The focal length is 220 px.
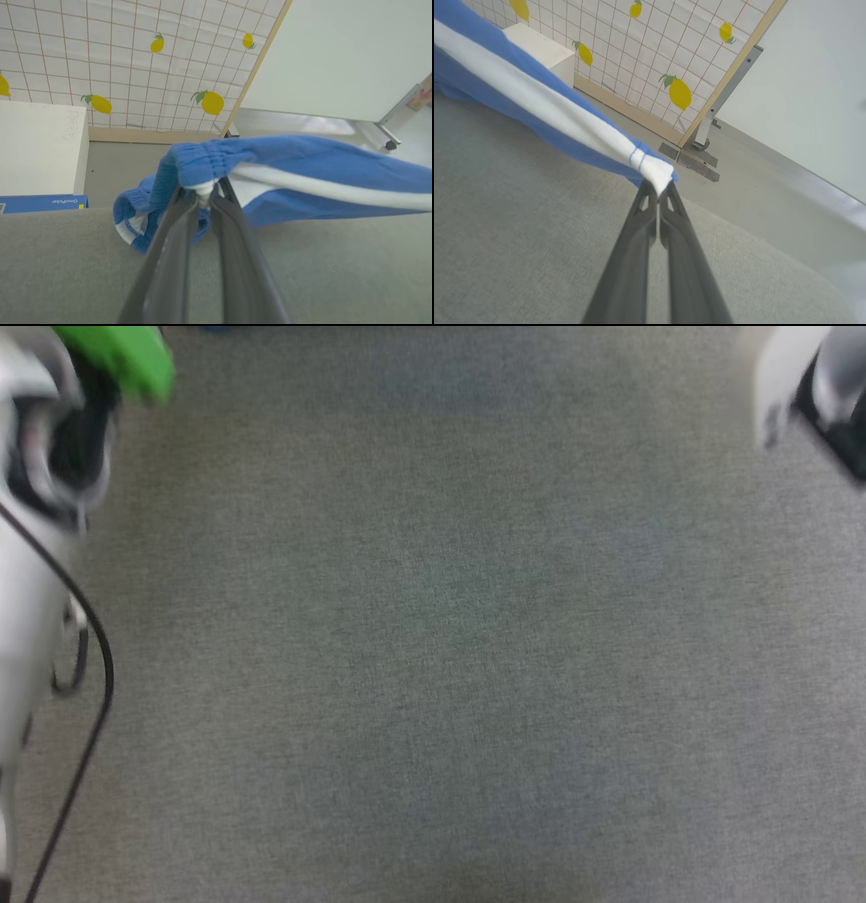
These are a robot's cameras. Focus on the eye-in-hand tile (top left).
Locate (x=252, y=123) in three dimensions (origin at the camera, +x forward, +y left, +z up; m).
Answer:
(1.091, -0.174, 0.193)

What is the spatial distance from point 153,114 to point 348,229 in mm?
569

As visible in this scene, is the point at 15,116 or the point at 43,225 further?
the point at 15,116

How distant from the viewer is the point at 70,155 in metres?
0.472

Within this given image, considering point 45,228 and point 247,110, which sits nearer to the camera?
point 45,228

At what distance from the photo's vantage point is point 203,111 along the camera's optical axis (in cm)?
71.5

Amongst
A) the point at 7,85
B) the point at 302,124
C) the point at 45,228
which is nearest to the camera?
the point at 45,228

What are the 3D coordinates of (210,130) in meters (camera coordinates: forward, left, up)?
(0.800, 0.024, 0.115)

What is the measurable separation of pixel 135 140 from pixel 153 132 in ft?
0.224

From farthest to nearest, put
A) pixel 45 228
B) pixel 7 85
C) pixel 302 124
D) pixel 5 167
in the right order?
pixel 302 124 > pixel 7 85 > pixel 5 167 > pixel 45 228

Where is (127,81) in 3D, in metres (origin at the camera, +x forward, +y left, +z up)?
(0.557, 0.237, 0.217)

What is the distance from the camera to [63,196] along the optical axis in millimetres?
412

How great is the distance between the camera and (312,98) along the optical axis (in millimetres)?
1074

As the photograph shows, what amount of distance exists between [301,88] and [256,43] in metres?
0.499

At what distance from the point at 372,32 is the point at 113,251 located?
3.749 ft

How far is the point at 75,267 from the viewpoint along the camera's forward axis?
175mm

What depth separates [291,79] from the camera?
0.942 metres

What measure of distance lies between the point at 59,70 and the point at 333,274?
2.152ft

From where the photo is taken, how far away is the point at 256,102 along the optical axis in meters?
0.989

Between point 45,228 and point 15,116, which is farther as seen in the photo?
point 15,116

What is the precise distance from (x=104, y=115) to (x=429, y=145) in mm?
2292

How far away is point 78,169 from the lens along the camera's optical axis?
486mm

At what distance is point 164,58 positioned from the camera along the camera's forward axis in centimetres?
53.8
